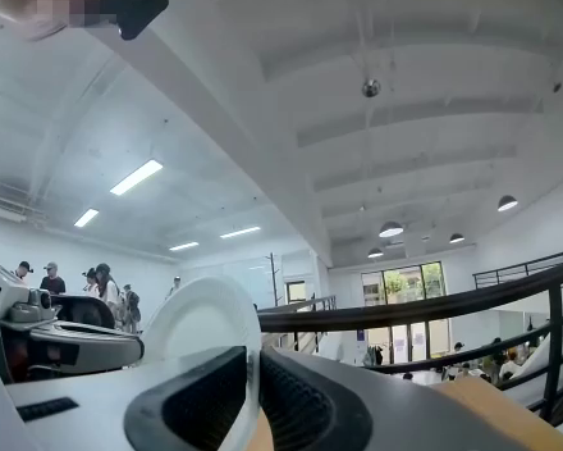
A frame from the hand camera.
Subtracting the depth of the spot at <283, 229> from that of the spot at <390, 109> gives -3.36m.
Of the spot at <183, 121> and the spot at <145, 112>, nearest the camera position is the spot at <145, 112>.
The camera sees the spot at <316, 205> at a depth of 5.22m.
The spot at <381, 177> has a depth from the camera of 4.39m.
